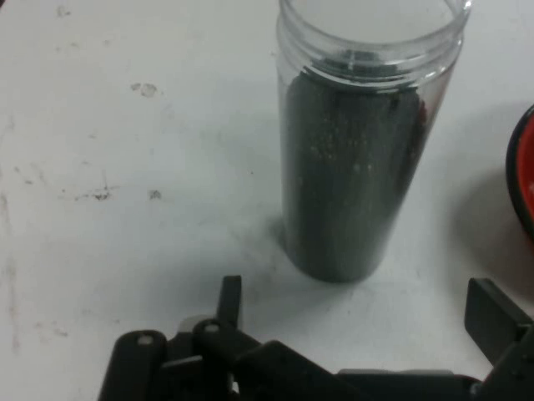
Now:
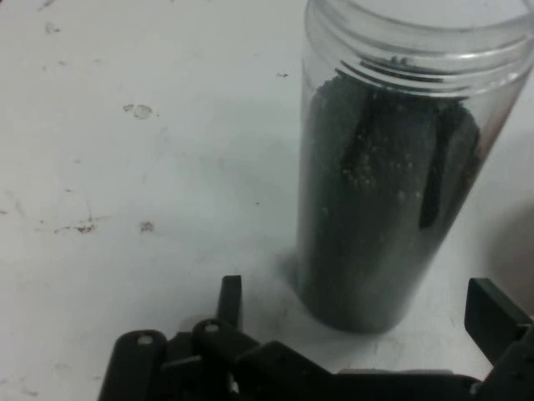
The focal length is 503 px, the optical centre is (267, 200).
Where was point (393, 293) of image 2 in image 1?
[362, 248]
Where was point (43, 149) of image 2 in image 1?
[61, 125]
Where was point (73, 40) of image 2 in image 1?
[82, 23]
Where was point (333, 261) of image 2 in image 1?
[311, 222]
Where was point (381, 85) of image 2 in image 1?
[335, 84]
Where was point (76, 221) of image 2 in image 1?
[93, 190]
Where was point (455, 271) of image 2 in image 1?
[423, 231]
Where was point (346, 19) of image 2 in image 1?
[306, 33]
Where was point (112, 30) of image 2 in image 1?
[118, 12]
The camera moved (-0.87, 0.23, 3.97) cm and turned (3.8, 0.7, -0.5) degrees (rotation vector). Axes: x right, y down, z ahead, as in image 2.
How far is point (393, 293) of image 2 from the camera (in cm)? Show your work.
Match in image 1: (362, 248)
Lens distortion: small
Corrected for the turn = (362, 248) rotated by (-3.8, -0.7, 0.5) degrees = (356, 283)
Shift in x = 356 − 393 = -37 px
Pixels from centre = 356 − 267 = 89 px
Depth = (focal length × move right − pixels from centre × move ahead) ÷ shift = (503 × (-0.87) − 89 × 3.97) ÷ (-37) = (-437.61 − 353.33) ÷ (-37) = -790.94 ÷ (-37) = 21.4 cm
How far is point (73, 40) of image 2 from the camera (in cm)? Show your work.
Match in image 1: (82, 23)
Lens distortion: small
Corrected for the turn = (82, 23) rotated by (-3.8, -0.7, 0.5) degrees = (80, 57)
Shift in y = 57 − 40 = 17 px
Pixels from centre = 57 − 200 = -143 px
Depth = (focal length × move down − pixels from centre × move ahead) ÷ shift = (503 × 0.23 − (-143) × 3.97) ÷ 17 = (115.69 − (-567.71)) ÷ 17 = 683.4 ÷ 17 = 40.2 cm
